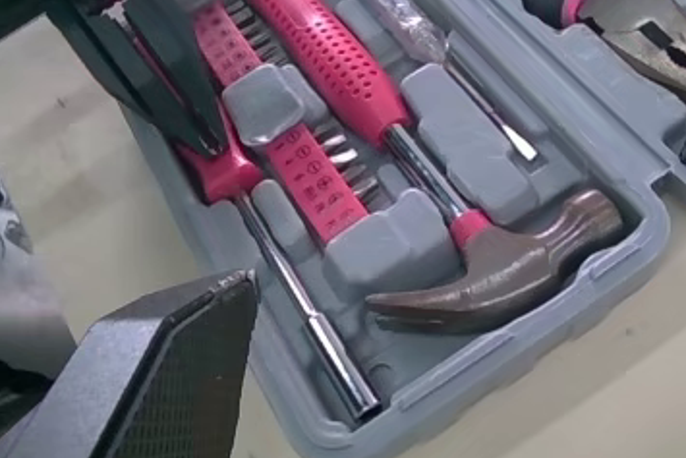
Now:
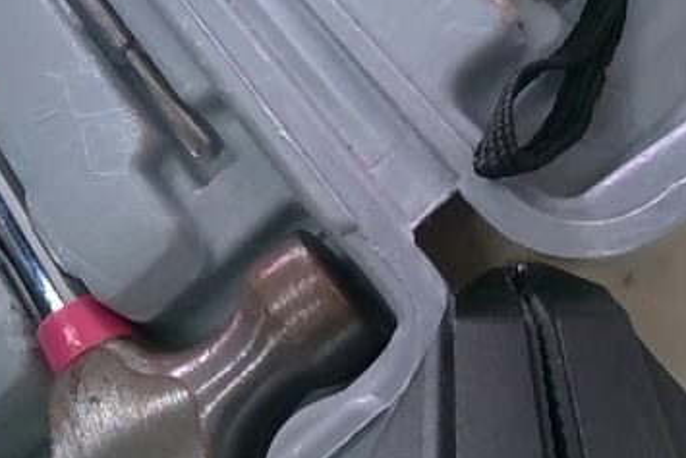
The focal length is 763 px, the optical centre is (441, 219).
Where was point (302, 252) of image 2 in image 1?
[597, 191]
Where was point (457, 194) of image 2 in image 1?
[669, 172]
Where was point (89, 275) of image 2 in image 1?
[481, 201]
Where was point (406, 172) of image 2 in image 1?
[645, 163]
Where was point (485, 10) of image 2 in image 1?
[677, 108]
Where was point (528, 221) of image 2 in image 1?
out of view
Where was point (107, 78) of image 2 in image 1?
[490, 120]
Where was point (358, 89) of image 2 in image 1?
[622, 132]
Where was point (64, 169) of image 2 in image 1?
[469, 155]
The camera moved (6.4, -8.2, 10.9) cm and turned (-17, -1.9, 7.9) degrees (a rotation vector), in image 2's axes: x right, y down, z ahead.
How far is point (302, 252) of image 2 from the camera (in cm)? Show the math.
Match in image 1: (597, 191)
Lens distortion: small
Corrected for the turn = (597, 191) rotated by (17, 1.9, -7.9) degrees = (612, -71)
Parallax in y = -71 − 252 = -323 px
Pixels from centre = -71 − 219 = -290 px
Depth = (focal length × move down − pixels from centre × move ahead) ÷ parallax = (763 × (-8.2) − (-290) × 10.9) ÷ (-323) = (-6256.6 − (-3161)) ÷ (-323) = -3095.6 ÷ (-323) = 9.6 cm
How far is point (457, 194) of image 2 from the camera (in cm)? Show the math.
Match in image 1: (669, 172)
Lens distortion: small
Corrected for the turn = (669, 172) rotated by (17, 1.9, -7.9) degrees = (689, -104)
Parallax in y = -104 − 194 = -298 px
Pixels from centre = -104 − 219 = -323 px
Depth = (focal length × move down − pixels from centre × move ahead) ÷ parallax = (763 × (-8.2) − (-323) × 10.9) ÷ (-298) = (-6256.6 − (-3520.7)) ÷ (-298) = -2735.9 ÷ (-298) = 9.2 cm
